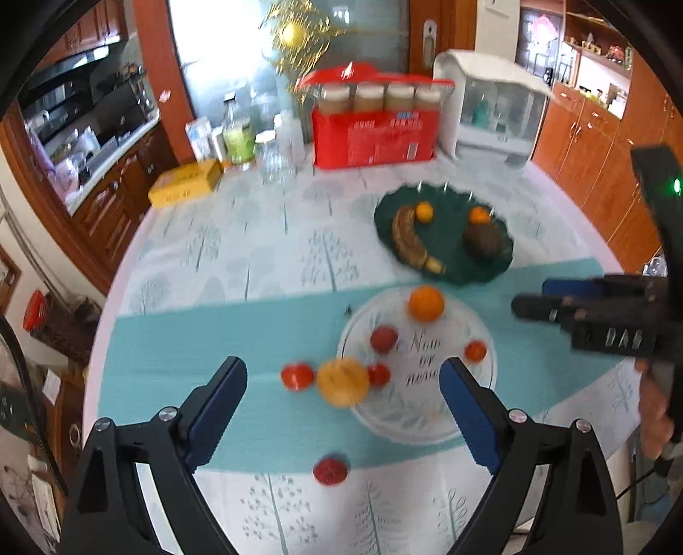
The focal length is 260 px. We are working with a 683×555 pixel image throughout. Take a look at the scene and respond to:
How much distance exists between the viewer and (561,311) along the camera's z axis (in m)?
0.114

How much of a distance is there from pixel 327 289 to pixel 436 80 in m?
0.491

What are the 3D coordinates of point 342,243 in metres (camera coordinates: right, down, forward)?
(0.004, -0.072, 0.411)

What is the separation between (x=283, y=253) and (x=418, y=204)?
0.255 m

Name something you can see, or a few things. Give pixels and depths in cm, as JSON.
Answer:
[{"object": "yellow-orange fruit", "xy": [342, 381], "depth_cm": 23.8}, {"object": "big orange", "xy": [426, 303], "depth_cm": 30.5}, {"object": "plate", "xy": [444, 239], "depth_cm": 39.9}]

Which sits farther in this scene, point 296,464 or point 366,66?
point 366,66

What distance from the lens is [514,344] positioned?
0.296m

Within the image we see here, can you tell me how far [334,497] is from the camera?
211mm

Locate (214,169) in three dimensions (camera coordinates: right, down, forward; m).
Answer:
(-0.307, -0.293, 0.541)

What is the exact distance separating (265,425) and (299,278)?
0.681ft

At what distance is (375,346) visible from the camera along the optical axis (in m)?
0.289

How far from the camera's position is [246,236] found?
0.434 metres

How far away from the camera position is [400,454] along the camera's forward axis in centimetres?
23.6

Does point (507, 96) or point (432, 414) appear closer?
point (432, 414)

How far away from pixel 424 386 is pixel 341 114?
1.543 feet

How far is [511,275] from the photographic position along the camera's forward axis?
362 millimetres

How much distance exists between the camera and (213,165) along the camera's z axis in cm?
53.5

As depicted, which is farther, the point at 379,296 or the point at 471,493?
the point at 379,296
